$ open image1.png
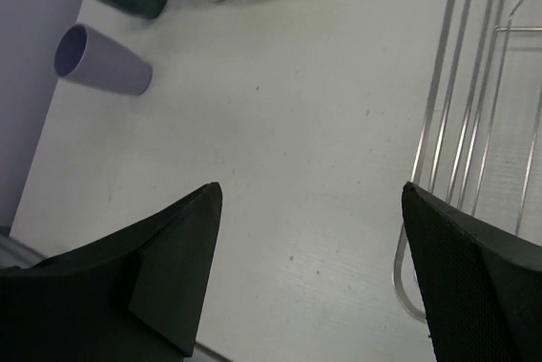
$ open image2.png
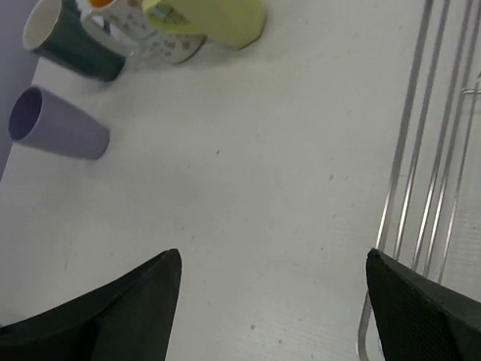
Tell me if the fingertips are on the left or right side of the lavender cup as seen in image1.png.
right
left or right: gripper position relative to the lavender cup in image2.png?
right
